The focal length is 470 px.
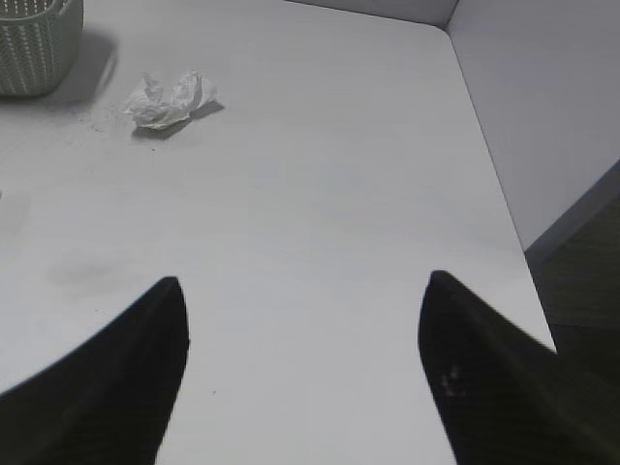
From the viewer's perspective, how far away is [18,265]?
0.364 metres

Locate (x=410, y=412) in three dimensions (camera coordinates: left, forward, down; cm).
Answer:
(-7.0, 34.3, 14.2)

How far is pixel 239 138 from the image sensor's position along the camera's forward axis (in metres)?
0.491

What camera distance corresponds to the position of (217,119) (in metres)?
0.504

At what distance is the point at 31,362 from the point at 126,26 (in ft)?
1.372

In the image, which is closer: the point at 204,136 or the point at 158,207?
the point at 158,207

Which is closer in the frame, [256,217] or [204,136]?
[256,217]

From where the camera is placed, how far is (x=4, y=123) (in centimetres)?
45.1

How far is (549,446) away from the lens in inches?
2.57

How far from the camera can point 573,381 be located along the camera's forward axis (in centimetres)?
7.5

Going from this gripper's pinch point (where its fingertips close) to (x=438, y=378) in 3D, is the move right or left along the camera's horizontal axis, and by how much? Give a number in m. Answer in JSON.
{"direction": "right", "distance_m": 0.030}

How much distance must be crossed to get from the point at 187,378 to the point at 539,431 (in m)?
0.301

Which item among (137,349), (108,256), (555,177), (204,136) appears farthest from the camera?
(204,136)

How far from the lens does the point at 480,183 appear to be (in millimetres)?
508

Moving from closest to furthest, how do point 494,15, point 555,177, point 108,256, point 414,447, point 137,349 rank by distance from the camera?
point 137,349 → point 414,447 → point 108,256 → point 555,177 → point 494,15

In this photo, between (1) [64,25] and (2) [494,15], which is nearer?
(1) [64,25]

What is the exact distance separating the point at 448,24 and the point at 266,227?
47.8cm

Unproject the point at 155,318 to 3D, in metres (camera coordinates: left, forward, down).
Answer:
(0.031, 0.096, 0.021)

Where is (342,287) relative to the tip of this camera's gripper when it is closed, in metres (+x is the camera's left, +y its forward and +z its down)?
(-0.027, 0.278, 0.036)

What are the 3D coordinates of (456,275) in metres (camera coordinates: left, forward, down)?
(-0.130, 0.427, 0.054)

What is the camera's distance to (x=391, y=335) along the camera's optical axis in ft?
1.243

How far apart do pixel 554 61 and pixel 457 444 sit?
0.444 meters

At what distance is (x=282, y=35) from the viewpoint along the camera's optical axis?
626 millimetres

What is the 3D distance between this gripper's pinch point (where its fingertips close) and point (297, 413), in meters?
0.237

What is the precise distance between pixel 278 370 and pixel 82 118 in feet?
1.034

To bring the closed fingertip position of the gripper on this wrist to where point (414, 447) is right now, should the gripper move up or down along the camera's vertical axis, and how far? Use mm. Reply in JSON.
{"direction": "down", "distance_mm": 134}

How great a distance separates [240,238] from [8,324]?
0.585ft
